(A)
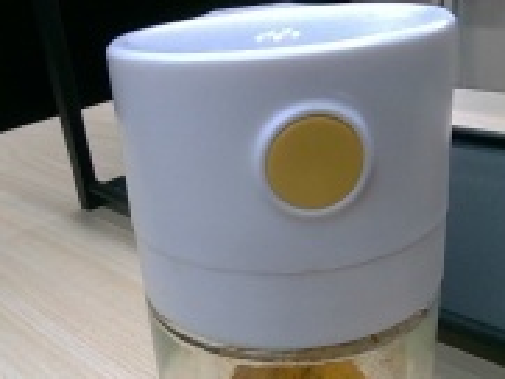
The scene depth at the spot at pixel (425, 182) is 9.9 centimetres.
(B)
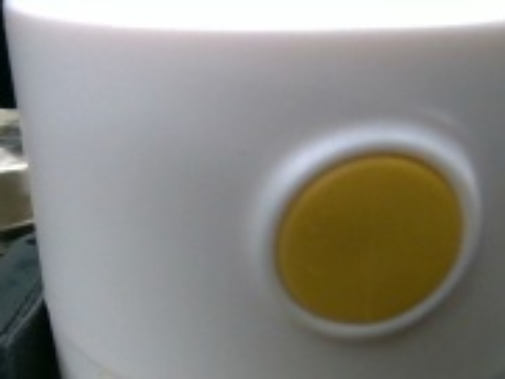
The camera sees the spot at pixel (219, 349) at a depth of 6.0 centimetres.
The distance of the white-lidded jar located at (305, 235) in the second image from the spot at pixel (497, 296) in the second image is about 2.4 centimetres.
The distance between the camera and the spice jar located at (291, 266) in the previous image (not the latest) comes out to 9.4 centimetres.
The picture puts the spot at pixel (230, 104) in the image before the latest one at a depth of 8.5 centimetres.
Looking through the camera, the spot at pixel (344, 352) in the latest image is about 6.0 centimetres away.
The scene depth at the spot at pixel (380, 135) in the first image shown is 9.0 centimetres.
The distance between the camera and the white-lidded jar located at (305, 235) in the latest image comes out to 5.5 centimetres.
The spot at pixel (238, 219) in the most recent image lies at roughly 5.4 centimetres from the camera.
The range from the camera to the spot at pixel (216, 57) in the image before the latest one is 8.4 centimetres.
